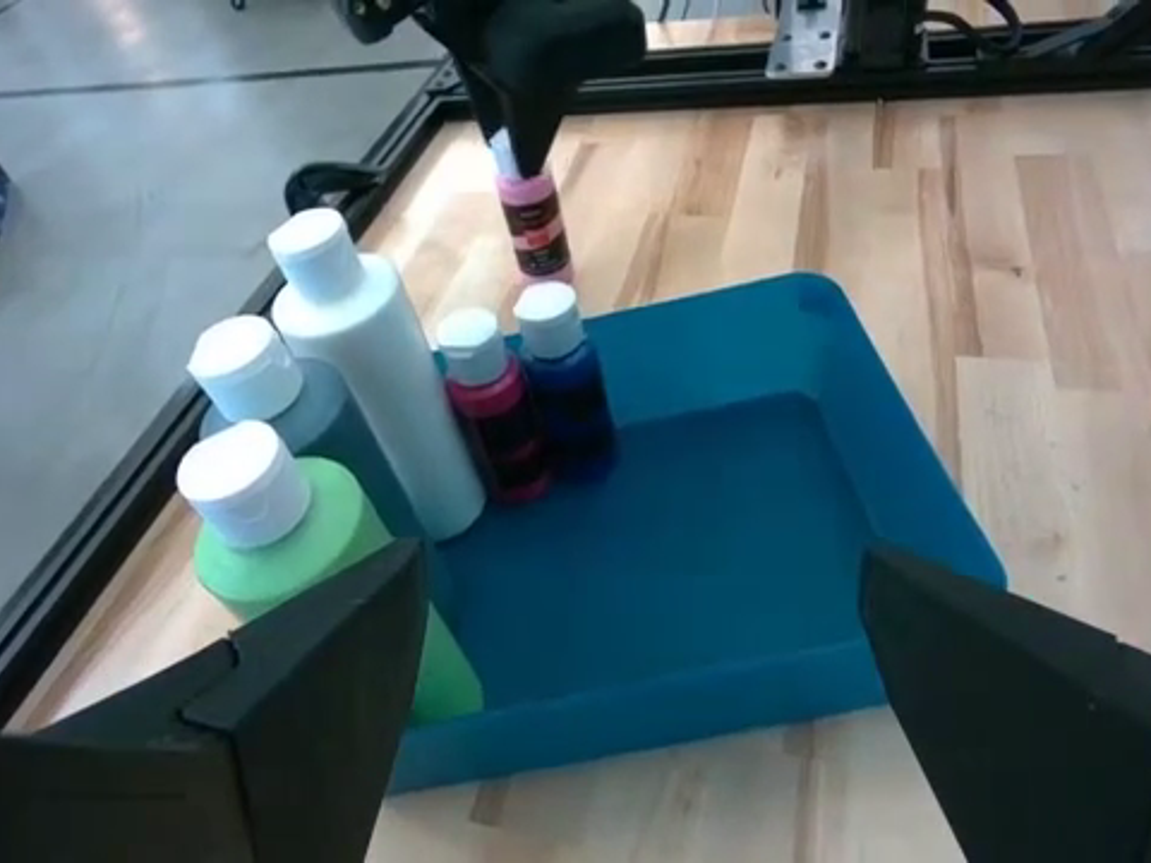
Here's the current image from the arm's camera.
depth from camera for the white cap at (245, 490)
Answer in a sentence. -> The estimated depth of the white cap at (245, 490) from the camera is 19.1 centimetres.
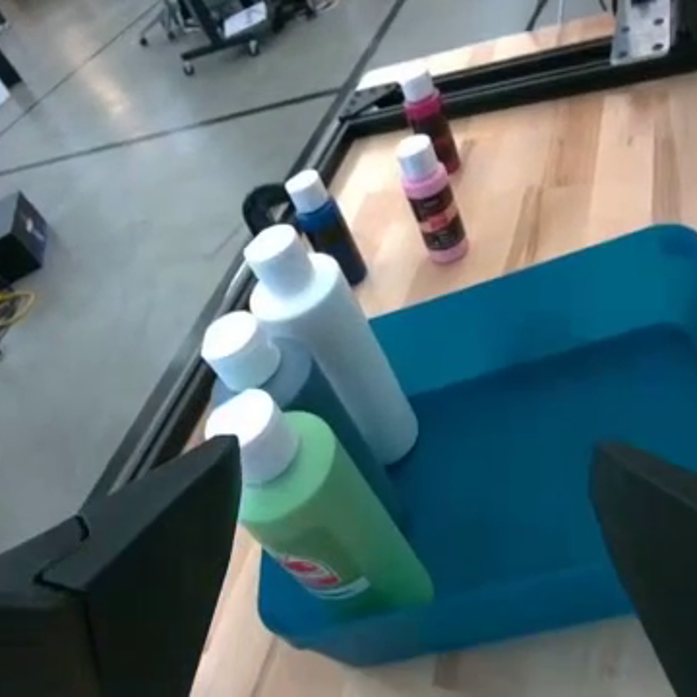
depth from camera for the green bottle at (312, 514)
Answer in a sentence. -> The estimated depth of the green bottle at (312, 514) from the camera is 22.9 centimetres.
